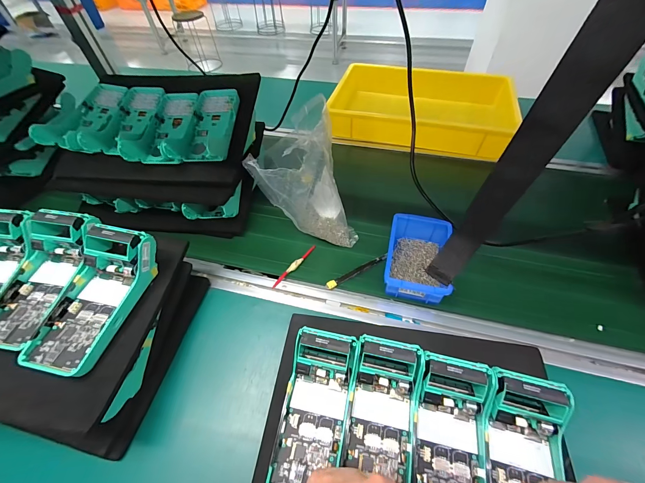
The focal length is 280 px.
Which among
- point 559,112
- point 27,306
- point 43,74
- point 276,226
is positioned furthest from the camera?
point 43,74

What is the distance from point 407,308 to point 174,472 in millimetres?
374

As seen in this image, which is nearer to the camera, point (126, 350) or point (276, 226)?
point (126, 350)

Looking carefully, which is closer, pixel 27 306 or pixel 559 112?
pixel 559 112

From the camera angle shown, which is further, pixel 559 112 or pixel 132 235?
pixel 132 235

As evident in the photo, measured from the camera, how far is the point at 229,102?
20.46 inches

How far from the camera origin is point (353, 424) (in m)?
0.333

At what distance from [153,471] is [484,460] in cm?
38.1

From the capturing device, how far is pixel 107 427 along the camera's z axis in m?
0.332

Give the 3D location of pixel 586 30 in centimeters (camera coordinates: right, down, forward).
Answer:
(11.8, -9.5, 12.7)

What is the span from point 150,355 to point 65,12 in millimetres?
789

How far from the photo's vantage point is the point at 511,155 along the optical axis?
17.8 cm

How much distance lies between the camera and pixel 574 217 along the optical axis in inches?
26.55

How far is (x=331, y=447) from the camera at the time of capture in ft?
1.062

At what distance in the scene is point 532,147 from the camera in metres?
0.168

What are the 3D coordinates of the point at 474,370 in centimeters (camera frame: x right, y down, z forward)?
(16.9, 14.3, 31.6)

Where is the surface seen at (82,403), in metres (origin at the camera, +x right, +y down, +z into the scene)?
(-0.248, 0.168, 0.293)

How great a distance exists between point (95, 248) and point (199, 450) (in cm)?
29.1

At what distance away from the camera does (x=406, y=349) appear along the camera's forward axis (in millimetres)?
333

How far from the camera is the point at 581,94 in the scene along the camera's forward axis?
0.140 metres

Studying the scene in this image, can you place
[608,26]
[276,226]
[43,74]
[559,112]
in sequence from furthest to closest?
[43,74], [276,226], [559,112], [608,26]

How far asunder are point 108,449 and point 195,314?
17.9 centimetres

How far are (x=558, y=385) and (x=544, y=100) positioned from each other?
308 millimetres
